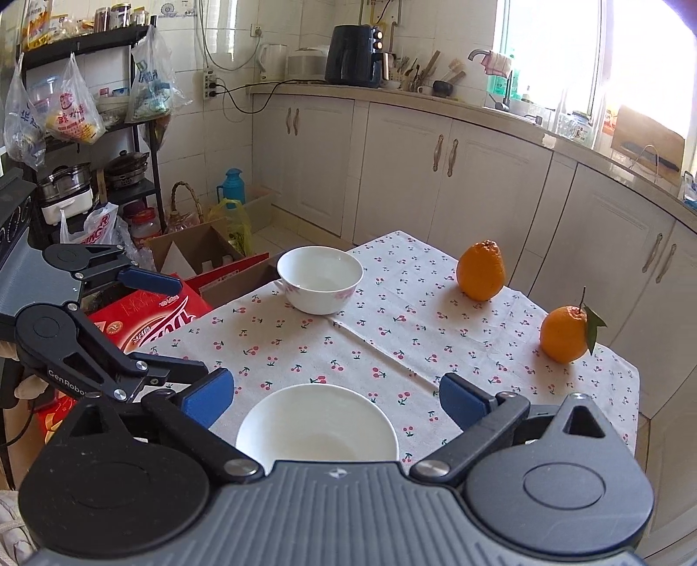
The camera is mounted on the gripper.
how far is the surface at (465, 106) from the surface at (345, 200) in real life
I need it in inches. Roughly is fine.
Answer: 29 inches
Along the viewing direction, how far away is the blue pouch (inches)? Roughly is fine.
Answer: There isn't a blue pouch in this view.
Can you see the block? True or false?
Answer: false
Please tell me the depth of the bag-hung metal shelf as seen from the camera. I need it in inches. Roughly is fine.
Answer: 30 inches
